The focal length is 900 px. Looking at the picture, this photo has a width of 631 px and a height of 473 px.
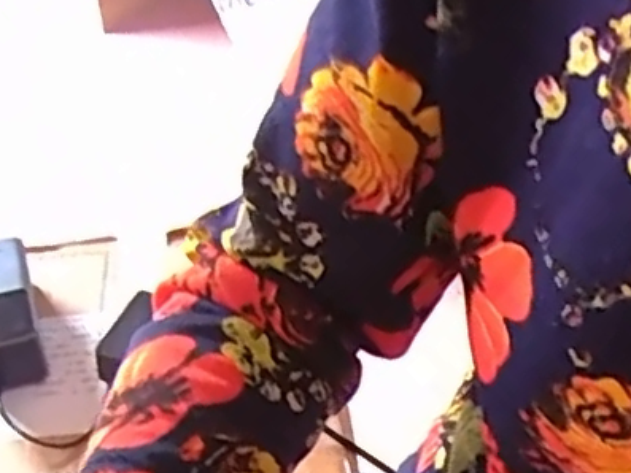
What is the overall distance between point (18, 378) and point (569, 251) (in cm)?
53.1

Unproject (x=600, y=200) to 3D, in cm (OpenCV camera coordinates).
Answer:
(7.1, -0.9, 22.6)

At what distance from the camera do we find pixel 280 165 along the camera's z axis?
0.322 metres

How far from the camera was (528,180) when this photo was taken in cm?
25.8

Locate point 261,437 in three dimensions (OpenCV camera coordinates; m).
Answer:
(-0.020, 0.073, 0.322)

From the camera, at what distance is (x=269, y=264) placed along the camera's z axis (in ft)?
1.076

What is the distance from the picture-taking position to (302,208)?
322mm

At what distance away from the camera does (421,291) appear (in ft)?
1.125

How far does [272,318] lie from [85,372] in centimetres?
41.2

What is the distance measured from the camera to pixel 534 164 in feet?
0.835

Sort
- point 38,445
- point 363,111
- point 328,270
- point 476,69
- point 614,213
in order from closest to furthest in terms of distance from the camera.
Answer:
point 614,213
point 476,69
point 363,111
point 328,270
point 38,445

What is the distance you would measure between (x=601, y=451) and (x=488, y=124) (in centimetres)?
10.0

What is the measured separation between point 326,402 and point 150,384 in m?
0.074

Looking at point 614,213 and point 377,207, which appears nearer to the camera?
point 614,213

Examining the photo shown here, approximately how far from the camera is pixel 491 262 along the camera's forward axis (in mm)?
276

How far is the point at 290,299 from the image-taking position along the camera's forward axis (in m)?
0.327

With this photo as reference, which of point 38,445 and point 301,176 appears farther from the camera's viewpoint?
point 38,445

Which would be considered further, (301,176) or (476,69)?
(301,176)

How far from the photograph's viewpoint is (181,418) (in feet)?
0.975

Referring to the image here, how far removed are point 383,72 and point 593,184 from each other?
0.080 metres

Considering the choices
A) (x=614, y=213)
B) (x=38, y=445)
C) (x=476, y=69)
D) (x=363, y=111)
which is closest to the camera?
(x=614, y=213)

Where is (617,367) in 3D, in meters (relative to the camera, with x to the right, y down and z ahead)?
(0.080, 0.035, 0.239)

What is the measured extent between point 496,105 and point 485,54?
0.015 m
